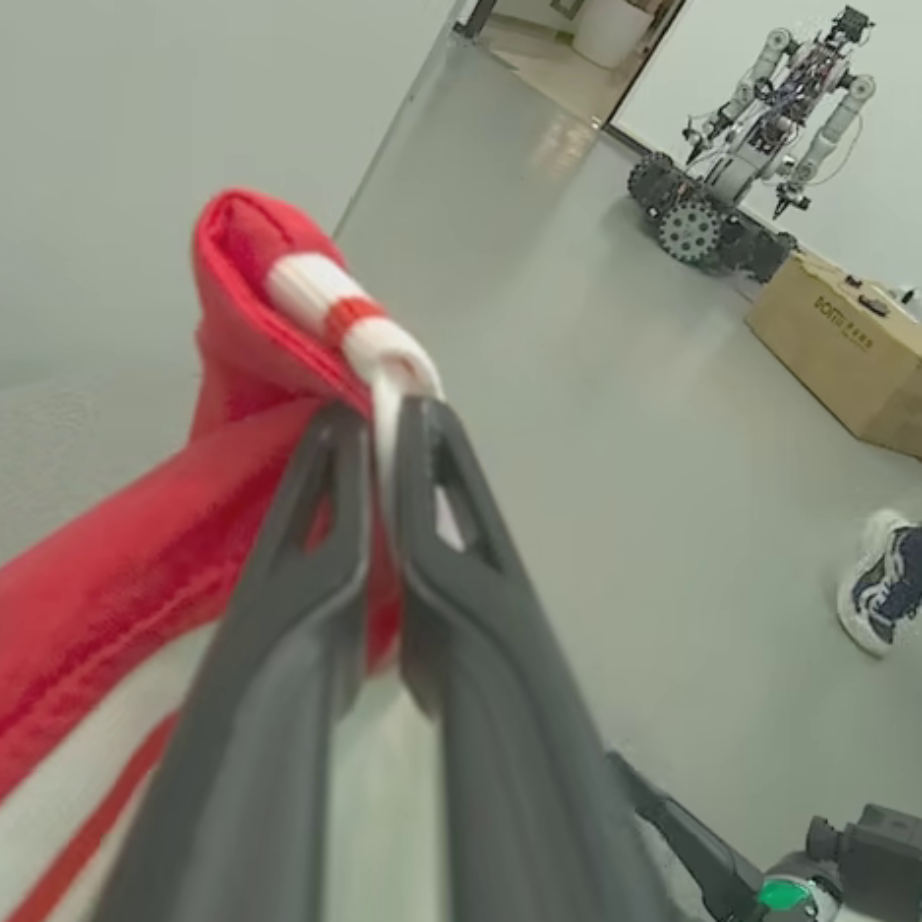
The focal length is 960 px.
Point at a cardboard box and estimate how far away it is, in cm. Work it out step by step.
Location: (879, 366)
Edge pixels: (829, 408), (908, 315)
Size in the image = √((908 − 829)² + (408 − 315)²) = 122 px
True size ≈ 36.5 cm
Depth = focal length × true size / size in the image = 960 × 36.5 / 122 = 287.2 cm
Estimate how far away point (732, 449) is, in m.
2.49
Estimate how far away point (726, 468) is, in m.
2.38
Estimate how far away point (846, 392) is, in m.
2.92
